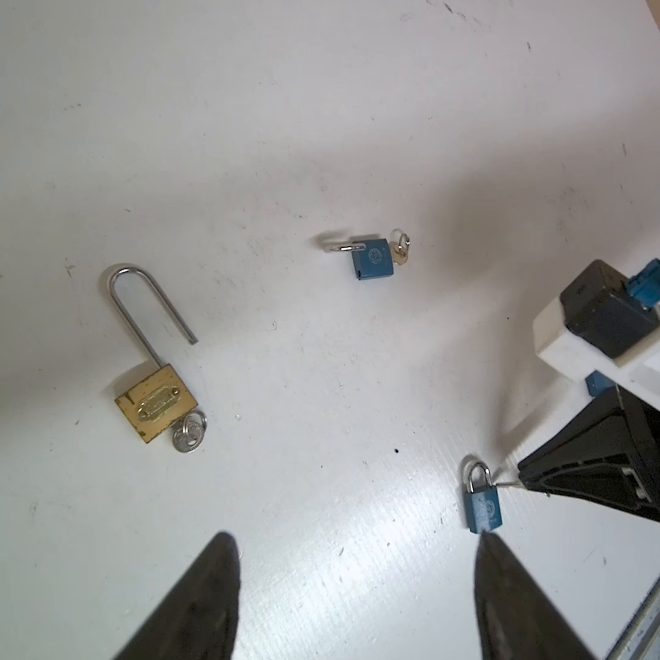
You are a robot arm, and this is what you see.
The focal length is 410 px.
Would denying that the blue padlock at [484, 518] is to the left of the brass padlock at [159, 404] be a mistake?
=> No
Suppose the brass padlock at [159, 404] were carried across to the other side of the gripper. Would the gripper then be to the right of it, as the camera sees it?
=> No
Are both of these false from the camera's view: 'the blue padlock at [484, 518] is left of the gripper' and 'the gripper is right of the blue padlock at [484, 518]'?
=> Yes
